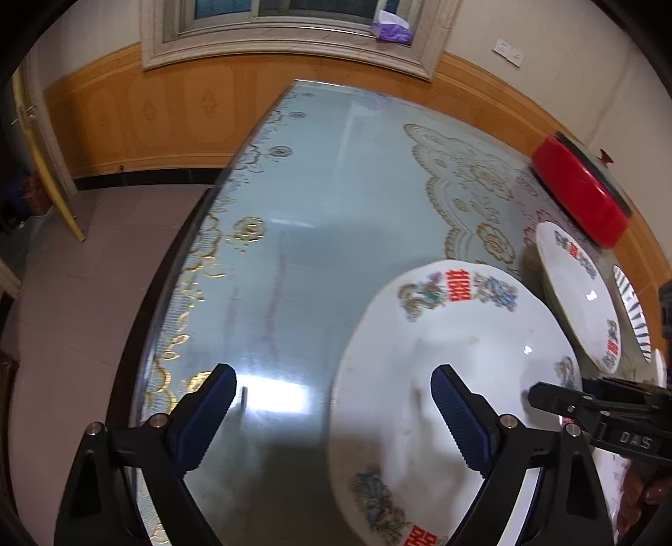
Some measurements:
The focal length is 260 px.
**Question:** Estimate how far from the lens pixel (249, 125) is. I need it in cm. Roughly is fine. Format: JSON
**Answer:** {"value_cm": 103}

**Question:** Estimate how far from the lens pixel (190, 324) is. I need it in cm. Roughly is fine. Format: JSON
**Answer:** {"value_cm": 14}

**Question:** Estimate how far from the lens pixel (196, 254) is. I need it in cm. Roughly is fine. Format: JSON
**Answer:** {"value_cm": 17}

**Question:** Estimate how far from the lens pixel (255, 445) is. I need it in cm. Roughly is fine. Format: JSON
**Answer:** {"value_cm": 11}

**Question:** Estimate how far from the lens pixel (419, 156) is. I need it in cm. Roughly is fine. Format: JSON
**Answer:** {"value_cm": 30}

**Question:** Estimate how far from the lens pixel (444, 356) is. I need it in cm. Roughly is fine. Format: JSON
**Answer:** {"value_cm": 15}

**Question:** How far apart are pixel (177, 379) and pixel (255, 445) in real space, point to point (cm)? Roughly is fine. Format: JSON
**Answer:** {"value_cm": 6}

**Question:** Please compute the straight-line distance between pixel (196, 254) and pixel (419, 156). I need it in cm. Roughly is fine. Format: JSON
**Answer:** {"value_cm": 30}

